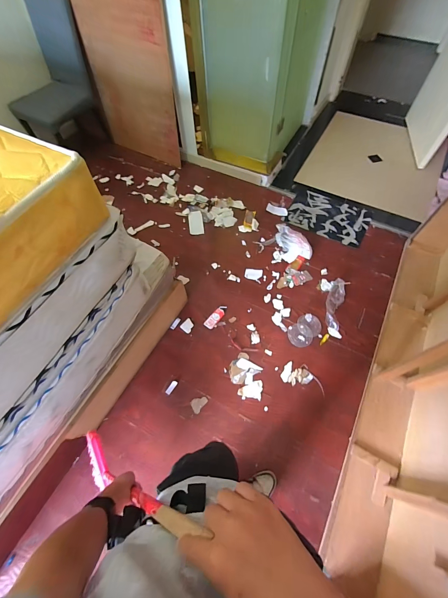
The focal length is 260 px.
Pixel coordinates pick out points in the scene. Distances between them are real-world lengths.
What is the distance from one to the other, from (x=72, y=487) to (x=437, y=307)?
80.38 inches

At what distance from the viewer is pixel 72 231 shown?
0.684 meters

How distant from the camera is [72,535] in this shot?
33.3cm

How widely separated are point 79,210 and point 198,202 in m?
1.406

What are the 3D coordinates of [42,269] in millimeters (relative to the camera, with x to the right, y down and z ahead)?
(-456, -73, 656)

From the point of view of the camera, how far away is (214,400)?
1.339 metres

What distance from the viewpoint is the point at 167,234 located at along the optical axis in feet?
6.082

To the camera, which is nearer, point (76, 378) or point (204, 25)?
point (76, 378)

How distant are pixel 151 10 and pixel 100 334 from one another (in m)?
1.875

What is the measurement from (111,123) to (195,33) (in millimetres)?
1009

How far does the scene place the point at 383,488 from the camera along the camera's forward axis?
1107 millimetres

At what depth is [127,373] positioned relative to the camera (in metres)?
1.314

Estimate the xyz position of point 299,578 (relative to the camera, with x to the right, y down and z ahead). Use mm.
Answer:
(61, 226, 211)

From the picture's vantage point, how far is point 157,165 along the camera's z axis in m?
2.164

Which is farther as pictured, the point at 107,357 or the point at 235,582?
the point at 107,357

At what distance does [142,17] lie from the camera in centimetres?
155.5

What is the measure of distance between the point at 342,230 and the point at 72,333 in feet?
5.769

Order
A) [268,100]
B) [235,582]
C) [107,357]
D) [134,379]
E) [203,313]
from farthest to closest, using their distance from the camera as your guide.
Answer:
[268,100]
[203,313]
[134,379]
[107,357]
[235,582]

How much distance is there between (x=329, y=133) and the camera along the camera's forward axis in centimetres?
219.0

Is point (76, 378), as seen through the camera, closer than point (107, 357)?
Yes

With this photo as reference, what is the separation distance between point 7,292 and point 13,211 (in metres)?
0.184

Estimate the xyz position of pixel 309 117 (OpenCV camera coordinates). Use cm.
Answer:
(77.2, -164.3, 236.4)

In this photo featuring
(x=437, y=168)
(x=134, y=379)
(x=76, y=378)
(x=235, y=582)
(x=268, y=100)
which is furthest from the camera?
(x=437, y=168)
